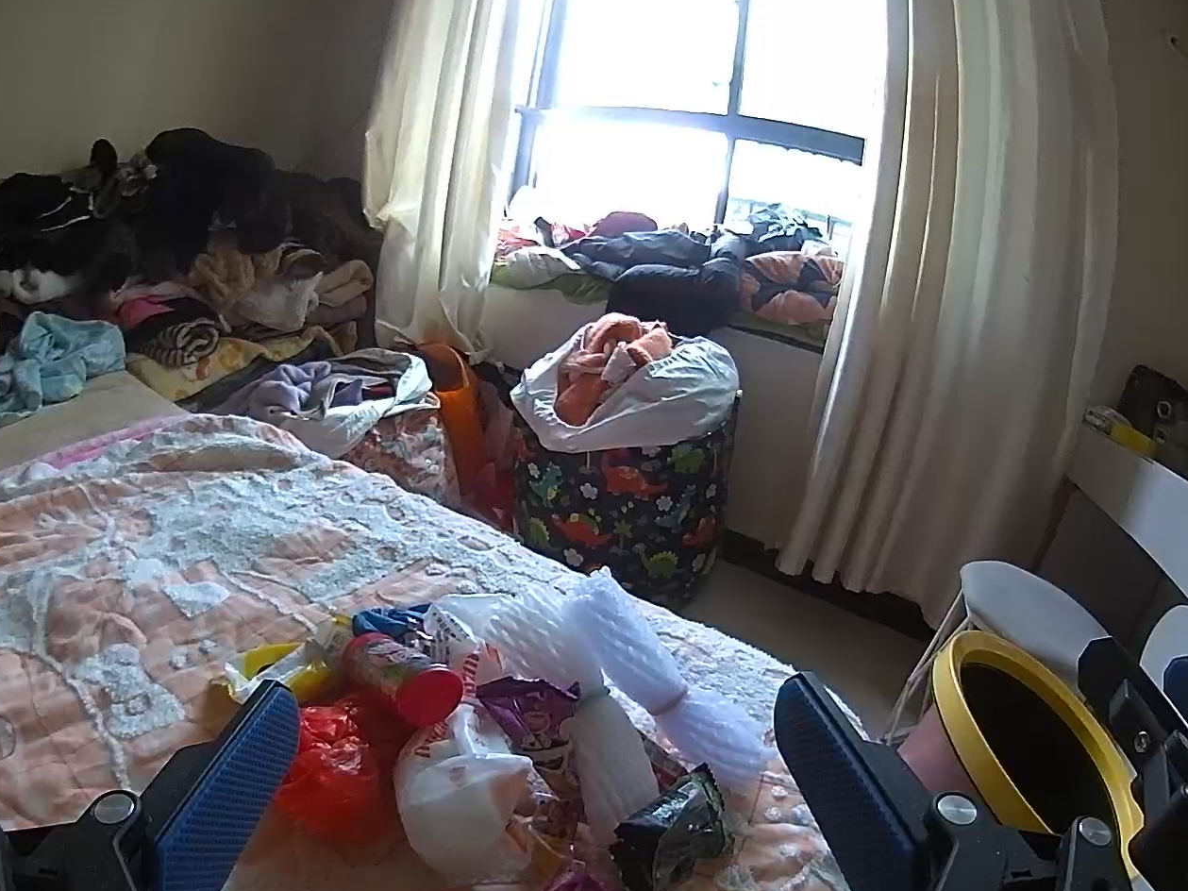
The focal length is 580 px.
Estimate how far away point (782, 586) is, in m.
1.497
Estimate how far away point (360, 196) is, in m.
1.739
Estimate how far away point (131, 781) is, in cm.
22.9
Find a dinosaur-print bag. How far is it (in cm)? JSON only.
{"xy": [644, 514], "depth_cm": 123.1}
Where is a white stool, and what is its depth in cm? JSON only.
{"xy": [1005, 599], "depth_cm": 69.6}
